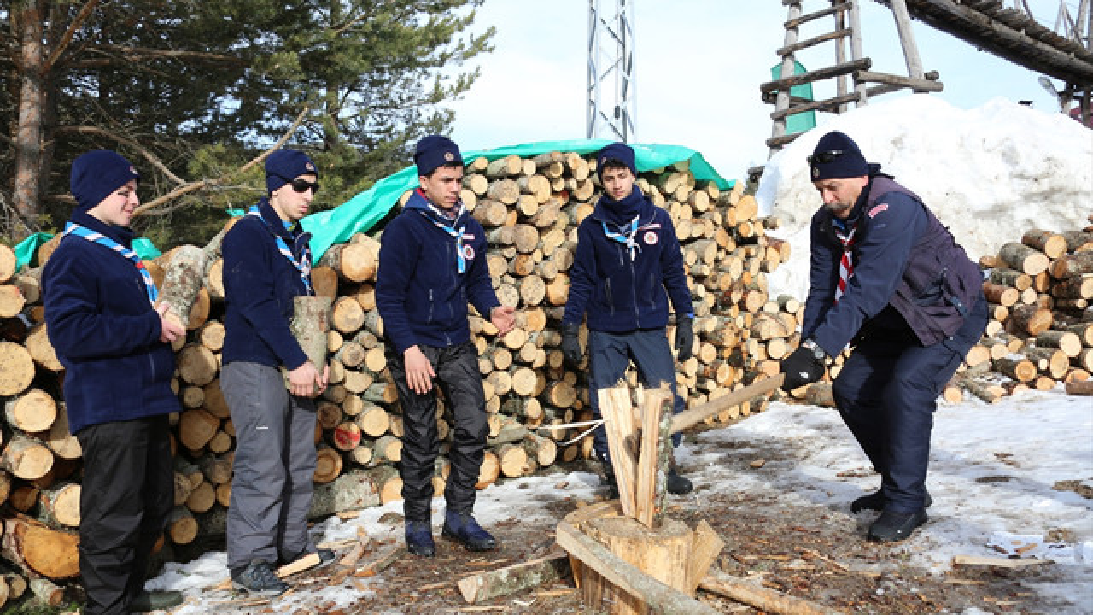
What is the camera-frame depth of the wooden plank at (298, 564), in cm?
356.6
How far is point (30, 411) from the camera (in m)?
3.289
